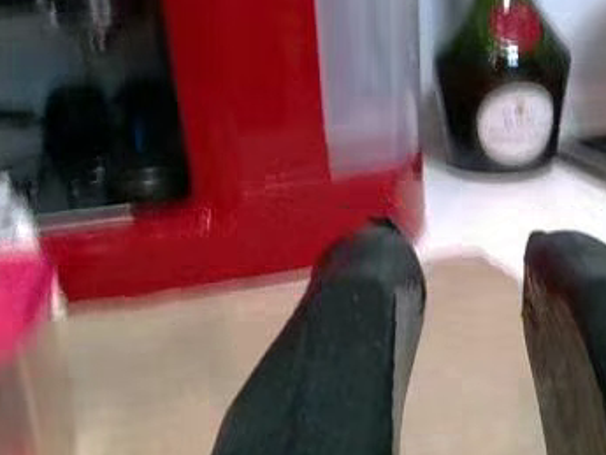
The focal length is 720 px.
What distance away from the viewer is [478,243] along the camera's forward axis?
408 mm

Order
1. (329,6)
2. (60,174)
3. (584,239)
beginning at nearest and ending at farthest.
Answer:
(584,239)
(329,6)
(60,174)

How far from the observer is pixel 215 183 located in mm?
383

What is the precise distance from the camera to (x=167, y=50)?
0.39 meters

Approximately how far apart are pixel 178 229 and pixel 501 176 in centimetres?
26.1

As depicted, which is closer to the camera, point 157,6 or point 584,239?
point 584,239

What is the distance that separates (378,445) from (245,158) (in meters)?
0.33

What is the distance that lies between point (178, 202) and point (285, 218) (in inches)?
2.26

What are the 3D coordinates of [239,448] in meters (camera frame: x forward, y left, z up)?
(0.064, 0.005, -0.019)

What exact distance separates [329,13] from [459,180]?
8.29 inches

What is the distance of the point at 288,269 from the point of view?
397 millimetres

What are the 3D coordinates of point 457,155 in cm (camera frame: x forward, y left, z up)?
(55.1, -12.1, 5.6)

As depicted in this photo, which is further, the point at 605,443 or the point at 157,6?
the point at 157,6

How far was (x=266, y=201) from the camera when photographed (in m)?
0.39

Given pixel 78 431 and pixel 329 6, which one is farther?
pixel 329 6

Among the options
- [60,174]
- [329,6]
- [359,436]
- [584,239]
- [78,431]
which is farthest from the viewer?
[60,174]

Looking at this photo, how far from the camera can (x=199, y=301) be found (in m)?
0.37

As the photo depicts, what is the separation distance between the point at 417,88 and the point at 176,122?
14.4 cm

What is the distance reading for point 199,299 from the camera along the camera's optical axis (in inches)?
14.65

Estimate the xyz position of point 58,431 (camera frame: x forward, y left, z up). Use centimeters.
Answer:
(25.2, 7.8, -6.6)

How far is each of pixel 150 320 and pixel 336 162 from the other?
12.2 cm

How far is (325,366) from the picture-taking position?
6.7cm

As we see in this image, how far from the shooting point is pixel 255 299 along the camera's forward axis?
0.37m
